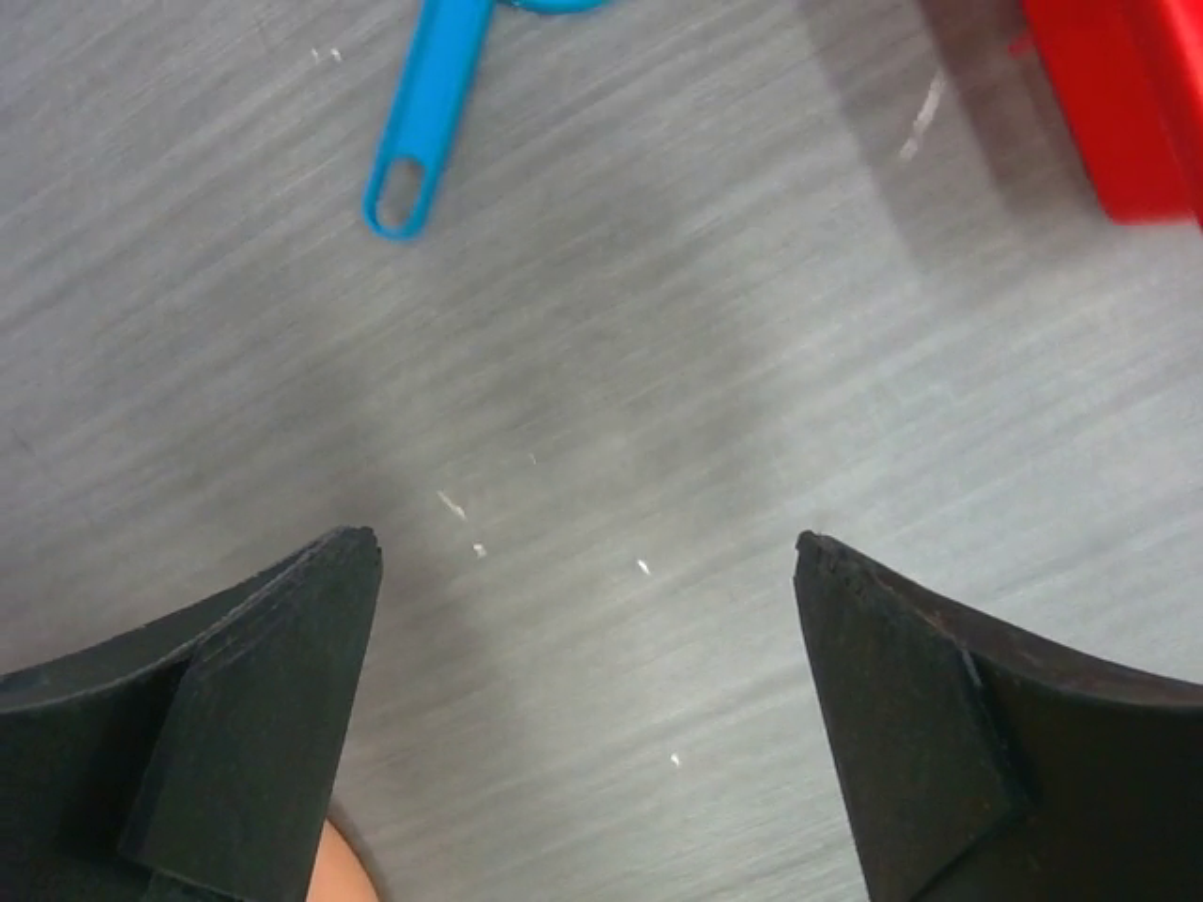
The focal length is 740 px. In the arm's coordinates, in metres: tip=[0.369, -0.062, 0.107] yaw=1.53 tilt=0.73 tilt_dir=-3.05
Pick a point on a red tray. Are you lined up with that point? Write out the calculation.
Red tray: at (1121, 57)
Spot straight below the gripper: (621, 466)
Error right in the image ≈ 0.117 m
Error up in the image ≈ 0.106 m
Image right, in the arm's axes = (cos(yaw), sin(yaw)) = (cos(1.53), sin(1.53)) = (0.041, 0.999)
Image up, in the arm's axes = (-sin(yaw), cos(yaw)) = (-0.999, 0.041)
Move = error right × image right + error up × image up = 0.117 × (0.041, 0.999) + 0.106 × (-0.999, 0.041) = (-0.101, 0.121) m
Target = tip + move = (0.369, -0.062) + (-0.101, 0.121) = (0.268, 0.059) m
Distance to move = √((-0.101)² + 0.121²) = 0.158 m
Lined up (within 0.02 m)? 0.158 ≥ 0.02, so no
